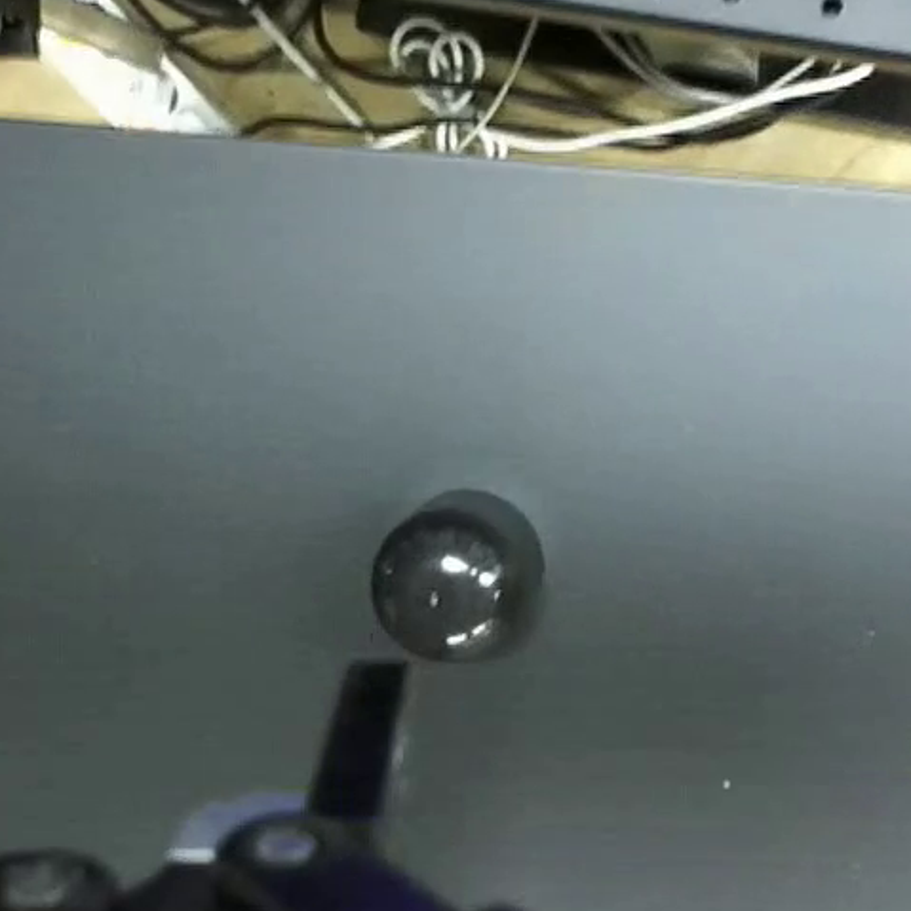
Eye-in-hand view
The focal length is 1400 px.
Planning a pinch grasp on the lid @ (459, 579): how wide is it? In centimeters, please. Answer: 5.7 centimeters
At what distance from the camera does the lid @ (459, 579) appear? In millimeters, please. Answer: I'd say 448 millimeters.
